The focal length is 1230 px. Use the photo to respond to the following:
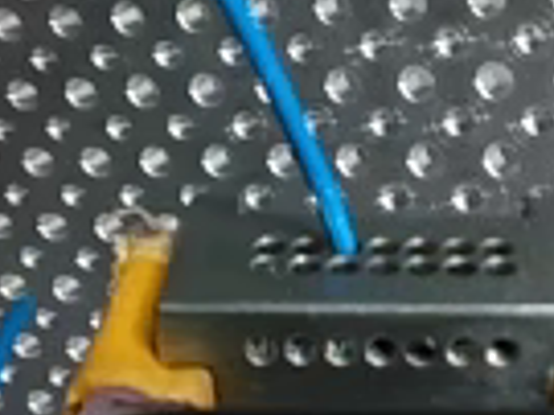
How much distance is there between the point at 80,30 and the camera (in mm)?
342

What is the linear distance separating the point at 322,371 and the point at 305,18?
0.199 m

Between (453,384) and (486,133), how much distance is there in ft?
0.609

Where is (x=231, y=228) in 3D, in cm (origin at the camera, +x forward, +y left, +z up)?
(13.2, 0.5, -0.2)

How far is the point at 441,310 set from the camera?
0.117 metres

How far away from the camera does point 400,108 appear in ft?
1.007

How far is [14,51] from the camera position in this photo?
35.4cm

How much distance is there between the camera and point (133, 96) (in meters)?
0.342

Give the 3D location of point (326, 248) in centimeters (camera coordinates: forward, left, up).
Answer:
(12.7, -0.5, -0.4)

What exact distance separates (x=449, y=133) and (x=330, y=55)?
3.6cm

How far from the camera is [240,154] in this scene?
333 millimetres

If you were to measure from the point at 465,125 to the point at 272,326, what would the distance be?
0.630 feet

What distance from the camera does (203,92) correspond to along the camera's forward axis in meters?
0.334

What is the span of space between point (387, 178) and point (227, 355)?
198 mm

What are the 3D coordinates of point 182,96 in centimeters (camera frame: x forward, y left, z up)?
(33.4, 2.5, 3.0)

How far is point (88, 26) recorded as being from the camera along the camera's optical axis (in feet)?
1.116

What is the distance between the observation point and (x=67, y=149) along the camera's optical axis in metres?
0.358
